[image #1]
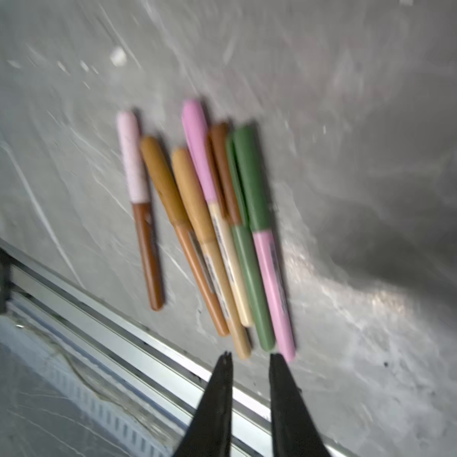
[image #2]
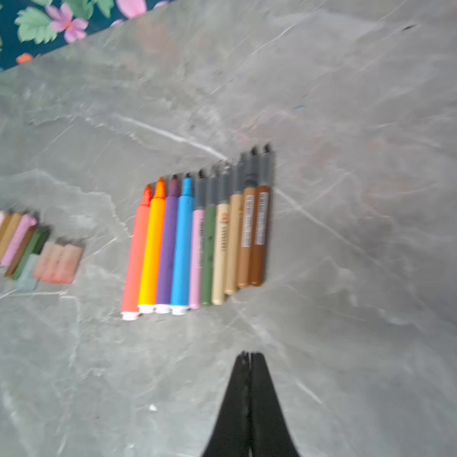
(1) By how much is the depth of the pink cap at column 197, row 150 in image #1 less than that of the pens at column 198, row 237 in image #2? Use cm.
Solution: 7.1 cm.
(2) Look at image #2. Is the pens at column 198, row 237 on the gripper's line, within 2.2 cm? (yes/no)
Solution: No.
